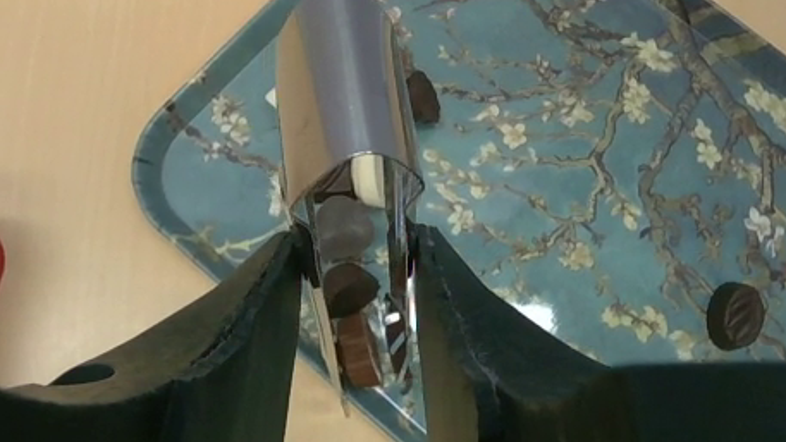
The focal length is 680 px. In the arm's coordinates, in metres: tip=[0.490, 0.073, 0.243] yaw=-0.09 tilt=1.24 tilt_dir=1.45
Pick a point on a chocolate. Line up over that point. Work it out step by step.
Chocolate: at (735, 308)
Where the gripper would land: (358, 245)
Offset right in the image ≈ 0.202 m
Offset up in the image ≈ 0.012 m, after correcting for the viewing angle (in raw pixels, the point is below the landing spot)
Image right, in the arm's axes = (cos(yaw), sin(yaw)) = (cos(-0.09), sin(-0.09)) = (0.996, -0.090)
Image up, in the arm's axes = (-sin(yaw), cos(yaw)) = (0.090, 0.996)
Move = offset right × image right + offset up × image up = 0.202 × (0.996, -0.090) + 0.012 × (0.090, 0.996) = (0.202, -0.006) m
Target = tip + move = (0.490, 0.073) + (0.202, -0.006) = (0.692, 0.067) m
Distance to move = √(0.202² + (-0.006)²) = 0.202 m
Lined up to begin with (within 0.02 m)? 0.202 ≥ 0.02, so no
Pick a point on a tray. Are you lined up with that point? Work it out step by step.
Tray: at (632, 157)
Where the gripper would land: (358, 245)
Offset right in the image ≈ 0.162 m
Offset up in the image ≈ 0.098 m
Image right, in the arm's axes = (cos(yaw), sin(yaw)) = (cos(-0.09), sin(-0.09)) = (0.996, -0.090)
Image up, in the arm's axes = (-sin(yaw), cos(yaw)) = (0.090, 0.996)
Move = offset right × image right + offset up × image up = 0.162 × (0.996, -0.090) + 0.098 × (0.090, 0.996) = (0.170, 0.083) m
Target = tip + move = (0.490, 0.073) + (0.170, 0.083) = (0.660, 0.156) m
Distance to move = √(0.170² + 0.083²) = 0.189 m
Lined up (within 0.02 m)? 0.189 ≥ 0.02, so no
